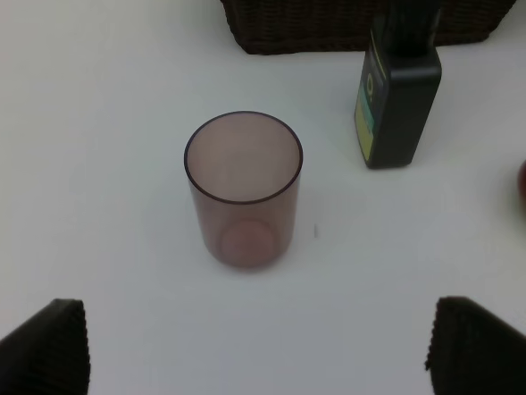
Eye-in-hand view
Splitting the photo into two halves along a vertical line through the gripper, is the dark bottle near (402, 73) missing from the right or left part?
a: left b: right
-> a
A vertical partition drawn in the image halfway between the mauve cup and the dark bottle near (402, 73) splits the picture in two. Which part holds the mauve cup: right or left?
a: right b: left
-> b
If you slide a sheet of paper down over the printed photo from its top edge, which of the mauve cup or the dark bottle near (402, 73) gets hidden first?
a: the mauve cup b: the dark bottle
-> b
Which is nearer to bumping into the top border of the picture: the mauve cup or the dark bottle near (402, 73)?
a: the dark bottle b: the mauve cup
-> a
